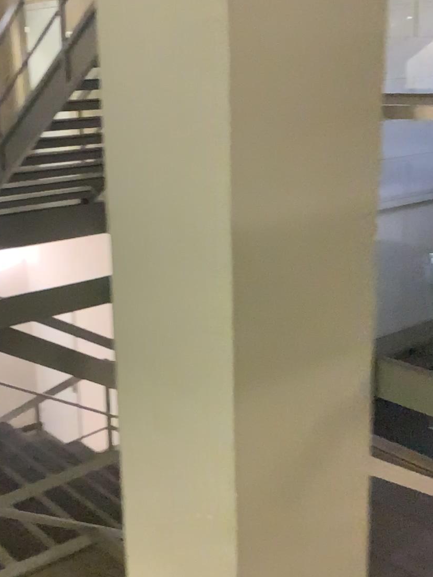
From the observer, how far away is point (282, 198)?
1.46 m

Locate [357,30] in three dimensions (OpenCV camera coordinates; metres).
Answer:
(0.24, -0.44, 1.42)

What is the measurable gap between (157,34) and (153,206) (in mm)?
300

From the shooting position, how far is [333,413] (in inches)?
63.9

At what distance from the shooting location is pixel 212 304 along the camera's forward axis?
4.76 feet

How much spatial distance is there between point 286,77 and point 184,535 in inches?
34.6

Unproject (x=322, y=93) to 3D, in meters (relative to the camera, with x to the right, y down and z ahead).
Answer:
(0.18, -0.34, 1.44)

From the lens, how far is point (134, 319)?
1.62 metres

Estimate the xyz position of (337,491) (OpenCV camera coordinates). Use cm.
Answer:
(24, 41, 168)

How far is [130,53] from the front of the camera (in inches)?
58.4

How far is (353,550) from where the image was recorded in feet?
5.74

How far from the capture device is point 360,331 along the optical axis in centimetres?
160

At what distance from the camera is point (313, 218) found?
1.50 meters

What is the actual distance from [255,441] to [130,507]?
38cm

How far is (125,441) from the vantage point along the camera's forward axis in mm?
1700
